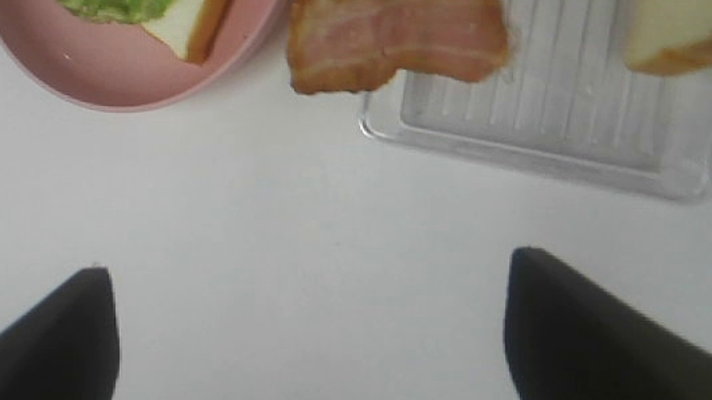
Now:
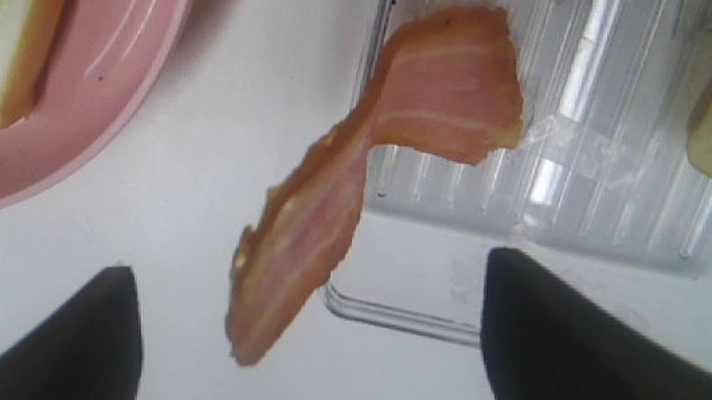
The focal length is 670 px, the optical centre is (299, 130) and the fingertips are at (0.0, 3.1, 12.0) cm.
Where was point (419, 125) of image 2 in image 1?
[439, 56]
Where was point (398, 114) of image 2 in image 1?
[423, 47]
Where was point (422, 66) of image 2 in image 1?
[436, 11]
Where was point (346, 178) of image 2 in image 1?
[367, 24]
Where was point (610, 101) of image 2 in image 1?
[570, 34]
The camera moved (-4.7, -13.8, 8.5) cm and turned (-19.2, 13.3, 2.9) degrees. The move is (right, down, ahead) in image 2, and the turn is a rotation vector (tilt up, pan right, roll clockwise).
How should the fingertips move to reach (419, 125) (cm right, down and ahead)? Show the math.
Same point in image 1: (439, 56)
Lens distortion: small
Corrected for the turn = (439, 56) rotated by (19.2, -13.3, -2.9) degrees = (276, -190)
Disparity in y = -190 − 125 = -315 px
Pixels from centre = -190 − 130 = -320 px
Depth = (focal length × move down − pixels from centre × move ahead) ÷ disparity = (670 × (-13.8) − (-320) × 8.5) ÷ (-315) = (-9246 − (-2720)) ÷ (-315) = -6526 ÷ (-315) = 20.7 cm
Right of the camera = (x − centre x) × depth ÷ focal length = (419 − 299) × 20.7 ÷ 670 = 3.7 cm
Down from the camera = (y − centre y) × depth ÷ focal length = (125 − 130) × 20.7 ÷ 670 = -0.2 cm
From the fingertips = (right, down, depth) − fingertips = (3.7, -0.2, 20.7) − (0.0, 3.1, 12.0) = (3.7, -3.3, 8.7) cm
Between the fingers? no
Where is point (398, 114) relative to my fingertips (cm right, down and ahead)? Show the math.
Same point in image 1: (423, 47)
Lens distortion: small
Corrected for the turn = (423, 47) rotated by (19.2, -13.3, -2.9) degrees = (259, -201)
Disparity in y = -201 − 114 = -315 px
Pixels from centre = -201 − 130 = -331 px
Depth = (focal length × move down − pixels from centre × move ahead) ÷ disparity = (670 × (-13.8) − (-331) × 8.5) ÷ (-315) = (-9246 − (-2813.5)) ÷ (-315) = -6432.5 ÷ (-315) = 20.4 cm
Right of the camera = (x − centre x) × depth ÷ focal length = (398 − 299) × 20.4 ÷ 670 = 3.0 cm
Down from the camera = (y − centre y) × depth ÷ focal length = (114 − 130) × 20.4 ÷ 670 = -0.5 cm
From the fingertips = (right, down, depth) − fingertips = (3.0, -0.5, 20.4) − (0.0, 3.1, 12.0) = (3.0, -3.6, 8.4) cm
Between the fingers? no
